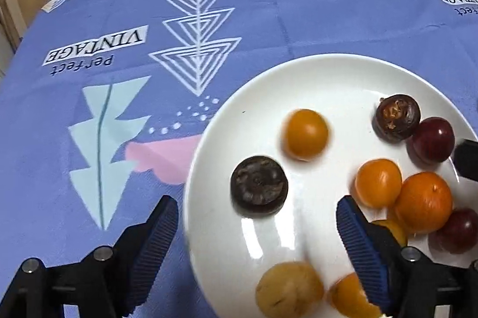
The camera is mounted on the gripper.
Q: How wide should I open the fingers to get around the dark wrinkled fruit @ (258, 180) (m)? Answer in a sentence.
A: The real-world width of the dark wrinkled fruit @ (258, 180) is close to 0.039 m.
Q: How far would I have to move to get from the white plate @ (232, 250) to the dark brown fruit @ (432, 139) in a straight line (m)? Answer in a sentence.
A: From the white plate @ (232, 250) to the dark brown fruit @ (432, 139) it is 0.175 m.
